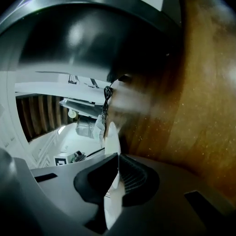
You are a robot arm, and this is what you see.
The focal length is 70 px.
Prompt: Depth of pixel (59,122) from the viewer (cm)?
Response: Roughly 268.2 cm from the viewpoint.

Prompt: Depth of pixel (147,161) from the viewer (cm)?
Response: Roughly 7.4 cm from the viewpoint.

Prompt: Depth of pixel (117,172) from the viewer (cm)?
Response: Roughly 9.4 cm from the viewpoint.

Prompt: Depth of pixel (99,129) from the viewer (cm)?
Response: Roughly 39.1 cm from the viewpoint.

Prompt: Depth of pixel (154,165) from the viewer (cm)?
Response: Roughly 6.2 cm from the viewpoint.

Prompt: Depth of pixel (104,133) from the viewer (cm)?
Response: Roughly 40.0 cm from the viewpoint.

